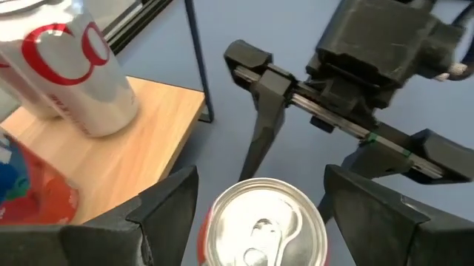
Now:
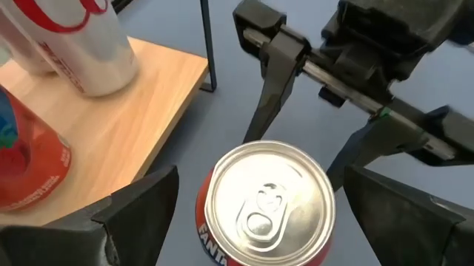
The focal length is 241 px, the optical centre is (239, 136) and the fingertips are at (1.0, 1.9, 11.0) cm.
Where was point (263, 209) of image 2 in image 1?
[258, 244]
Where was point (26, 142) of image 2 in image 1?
[37, 190]
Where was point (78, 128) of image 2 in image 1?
[83, 169]
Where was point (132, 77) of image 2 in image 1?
[133, 116]
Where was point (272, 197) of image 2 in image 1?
[267, 232]
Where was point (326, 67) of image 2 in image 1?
[314, 98]
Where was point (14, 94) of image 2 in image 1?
[23, 141]
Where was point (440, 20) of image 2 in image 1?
[403, 62]
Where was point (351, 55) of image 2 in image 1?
[333, 89]
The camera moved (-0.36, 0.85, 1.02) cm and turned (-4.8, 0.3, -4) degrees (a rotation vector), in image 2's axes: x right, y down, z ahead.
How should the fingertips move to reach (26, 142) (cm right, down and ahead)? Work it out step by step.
Match in image 1: (37, 190)
Lens distortion: small
Without the rotation = (37, 190) rotated by (4.8, -0.3, 4) degrees = (35, 155)
Disparity in y = 155 - 142 = 13 px
Pixels from centre = 155 - 136 = 19 px
Depth = (focal length * move down - pixels from centre * move ahead) / disparity = (241 * 0.85 - 19 * 1.02) / 13 = (204.85 - 19.38) / 13 = 185.47 / 13 = 14.3 cm
Right of the camera ~ -12.8 cm
Down from the camera ~ 0.4 cm
Offset = (right, down, depth) - fingertips = (-12.8, 0.4, 14.3) - (1.0, 1.9, 11.0) = (-13.8, -1.5, 3.3) cm
Between the fingers? no
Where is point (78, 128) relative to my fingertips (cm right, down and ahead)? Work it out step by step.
Match in image 1: (83, 169)
Lens distortion: small
Without the rotation = (83, 169) rotated by (4.8, -0.3, 4) degrees = (81, 138)
Disparity in y = 138 - 128 = 10 px
Pixels from centre = 138 - 136 = 2 px
Depth = (focal length * move down - pixels from centre * move ahead) / disparity = (241 * 0.85 - 2 * 1.02) / 10 = (204.85 - 2.04) / 10 = 202.81 / 10 = 20.3 cm
Right of the camera ~ -13.7 cm
Down from the camera ~ -0.6 cm
Offset = (right, down, depth) - fingertips = (-13.7, -0.6, 20.3) - (1.0, 1.9, 11.0) = (-14.7, -2.5, 9.3) cm
Between the fingers? no
